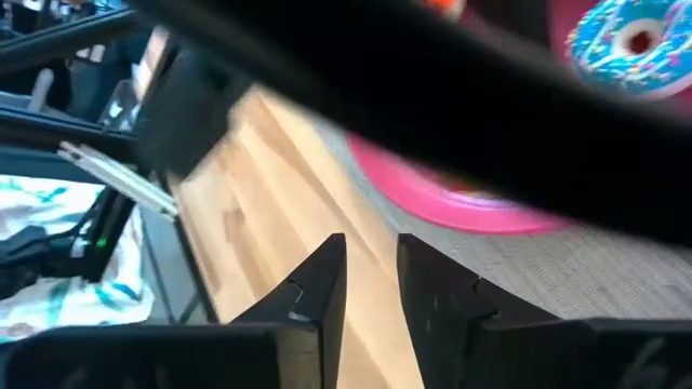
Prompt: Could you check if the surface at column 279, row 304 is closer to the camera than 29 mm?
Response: No.

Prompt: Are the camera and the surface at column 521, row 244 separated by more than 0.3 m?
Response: No.

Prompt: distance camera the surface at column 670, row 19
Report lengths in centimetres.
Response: 13.2 cm.

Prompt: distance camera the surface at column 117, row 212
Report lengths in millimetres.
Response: 530 mm.

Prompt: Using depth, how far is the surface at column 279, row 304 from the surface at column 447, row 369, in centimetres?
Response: 3.7 cm.

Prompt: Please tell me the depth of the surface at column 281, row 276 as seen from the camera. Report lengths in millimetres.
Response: 293 mm.

